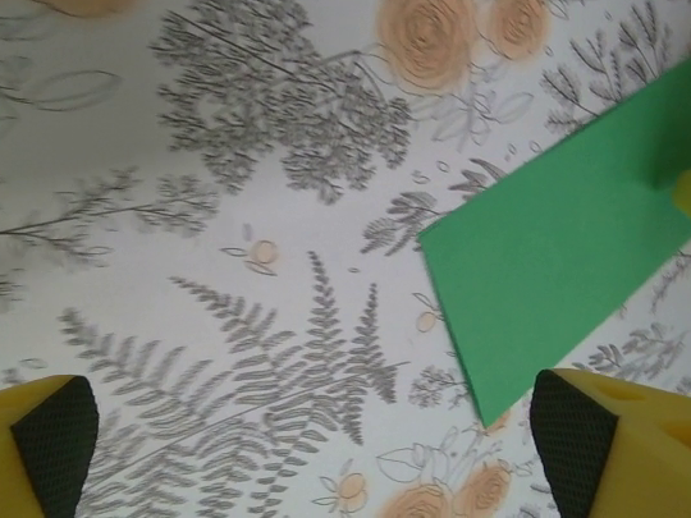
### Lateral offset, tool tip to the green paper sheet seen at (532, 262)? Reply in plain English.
The sideways correction needed to align the end effector with the green paper sheet is 9.4 centimetres right.

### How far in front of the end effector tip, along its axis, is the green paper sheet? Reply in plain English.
To be level with the green paper sheet, the gripper must still advance 10.9 centimetres.

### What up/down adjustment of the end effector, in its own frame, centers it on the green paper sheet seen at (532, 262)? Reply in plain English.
The TCP, moving up or down in gripper coordinates to center on the green paper sheet seen at (532, 262), needs to go 3.8 centimetres down.

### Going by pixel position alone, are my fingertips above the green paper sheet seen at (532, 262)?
No.

